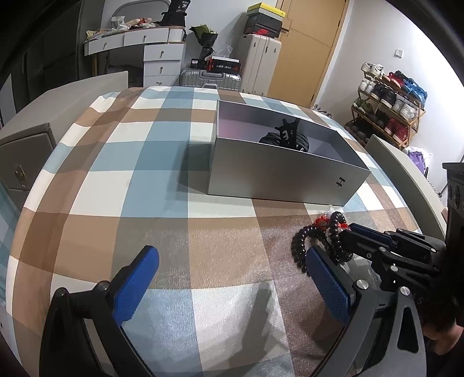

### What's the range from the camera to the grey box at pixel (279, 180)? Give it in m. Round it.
0.16

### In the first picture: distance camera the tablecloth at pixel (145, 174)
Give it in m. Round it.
0.17

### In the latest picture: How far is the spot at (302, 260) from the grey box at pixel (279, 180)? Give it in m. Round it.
0.08

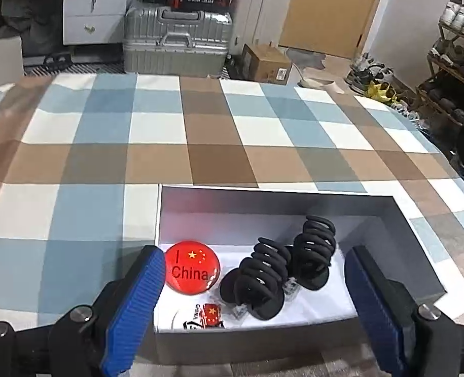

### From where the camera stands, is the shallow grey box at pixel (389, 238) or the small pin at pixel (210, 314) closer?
small pin

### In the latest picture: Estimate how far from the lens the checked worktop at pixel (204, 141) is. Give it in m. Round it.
0.34

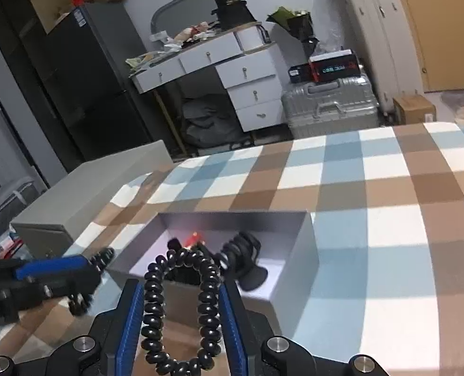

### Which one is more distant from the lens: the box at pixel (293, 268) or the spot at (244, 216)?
spot at (244, 216)

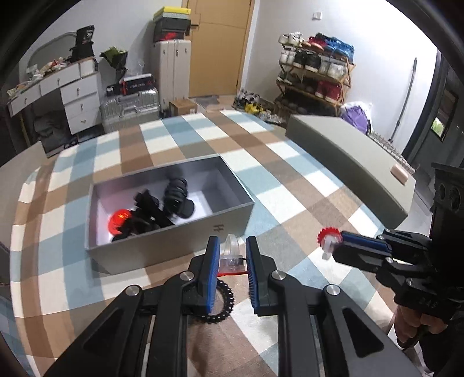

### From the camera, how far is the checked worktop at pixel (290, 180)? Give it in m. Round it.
0.32

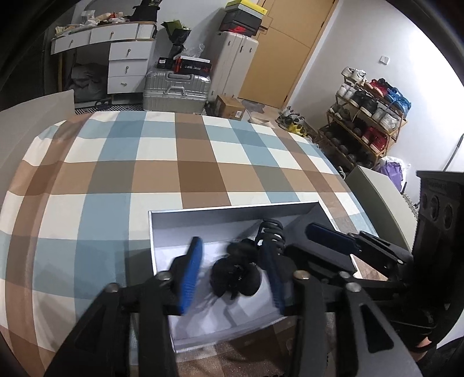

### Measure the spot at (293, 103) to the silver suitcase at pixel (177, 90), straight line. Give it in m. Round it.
1.67

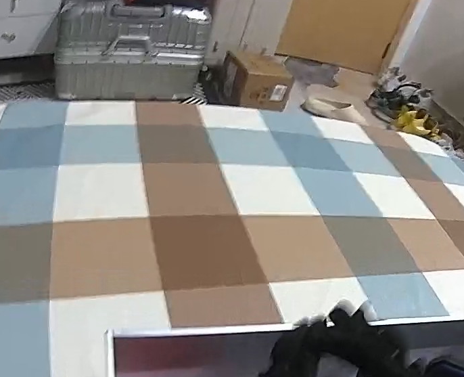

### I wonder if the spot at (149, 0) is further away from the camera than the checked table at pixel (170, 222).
yes

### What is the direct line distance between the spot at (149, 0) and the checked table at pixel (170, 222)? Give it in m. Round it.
1.10

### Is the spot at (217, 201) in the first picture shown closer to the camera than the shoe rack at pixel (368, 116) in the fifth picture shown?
yes

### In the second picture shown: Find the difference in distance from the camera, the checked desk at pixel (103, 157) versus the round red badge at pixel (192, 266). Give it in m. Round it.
0.08

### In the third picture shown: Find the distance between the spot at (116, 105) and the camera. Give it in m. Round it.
1.97

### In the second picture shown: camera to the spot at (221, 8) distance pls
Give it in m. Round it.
1.18

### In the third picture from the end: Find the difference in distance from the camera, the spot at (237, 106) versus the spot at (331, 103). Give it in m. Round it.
0.63

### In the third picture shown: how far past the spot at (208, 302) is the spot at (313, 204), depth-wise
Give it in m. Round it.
0.23

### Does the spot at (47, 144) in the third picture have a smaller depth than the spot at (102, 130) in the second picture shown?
no

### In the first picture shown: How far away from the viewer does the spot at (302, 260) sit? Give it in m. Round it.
0.14

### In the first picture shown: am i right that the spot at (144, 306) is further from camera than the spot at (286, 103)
no

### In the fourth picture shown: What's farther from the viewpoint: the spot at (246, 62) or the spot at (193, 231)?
spot at (246, 62)

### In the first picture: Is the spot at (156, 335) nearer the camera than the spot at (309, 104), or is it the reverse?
spot at (156, 335)

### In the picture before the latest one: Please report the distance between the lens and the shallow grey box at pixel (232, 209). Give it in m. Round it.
0.15

